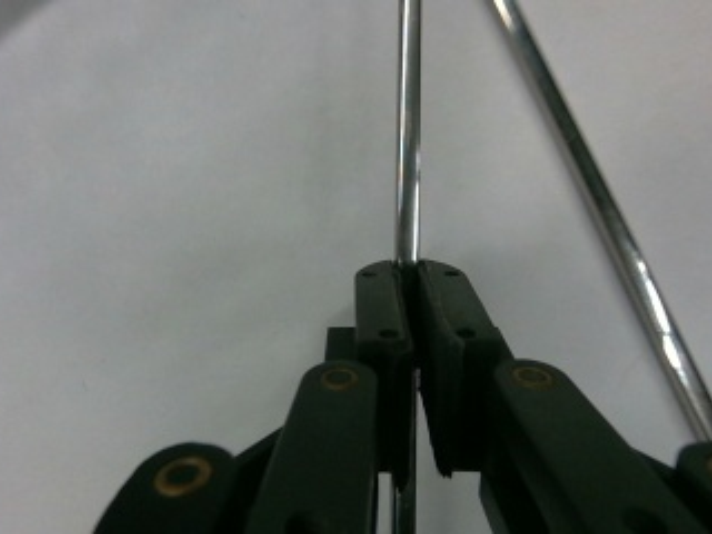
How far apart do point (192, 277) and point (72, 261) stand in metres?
0.032

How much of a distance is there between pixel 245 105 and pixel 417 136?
44 millimetres

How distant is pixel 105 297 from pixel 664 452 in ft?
0.529

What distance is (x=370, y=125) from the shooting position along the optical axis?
0.405 ft

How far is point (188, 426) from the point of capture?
135 millimetres

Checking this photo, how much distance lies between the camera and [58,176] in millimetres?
126

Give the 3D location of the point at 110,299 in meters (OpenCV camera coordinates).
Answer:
(-0.066, 0.009, 0.131)

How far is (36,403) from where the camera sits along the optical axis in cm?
13.5

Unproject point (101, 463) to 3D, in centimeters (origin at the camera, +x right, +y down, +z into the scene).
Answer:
(-7.2, 5.6, 13.7)

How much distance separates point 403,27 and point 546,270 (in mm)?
72

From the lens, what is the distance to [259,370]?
132mm

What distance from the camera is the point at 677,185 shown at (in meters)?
0.124

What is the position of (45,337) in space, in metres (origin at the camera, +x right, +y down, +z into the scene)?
(-0.084, 0.019, 0.132)

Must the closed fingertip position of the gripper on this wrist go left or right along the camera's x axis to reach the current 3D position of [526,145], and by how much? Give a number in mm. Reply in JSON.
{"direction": "right", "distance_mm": 32}

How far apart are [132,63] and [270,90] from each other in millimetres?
35

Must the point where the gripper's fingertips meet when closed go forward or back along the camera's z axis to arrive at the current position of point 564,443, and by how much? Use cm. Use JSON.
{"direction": "back", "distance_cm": 6.2}

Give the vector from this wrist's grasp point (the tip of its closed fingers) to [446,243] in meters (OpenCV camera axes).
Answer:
(0.012, -0.014, 0.014)

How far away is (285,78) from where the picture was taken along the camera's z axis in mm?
122

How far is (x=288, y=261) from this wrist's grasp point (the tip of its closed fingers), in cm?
3.5

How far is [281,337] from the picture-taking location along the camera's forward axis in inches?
5.16

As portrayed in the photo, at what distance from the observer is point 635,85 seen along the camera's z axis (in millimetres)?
121

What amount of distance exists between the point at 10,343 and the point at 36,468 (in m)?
0.036
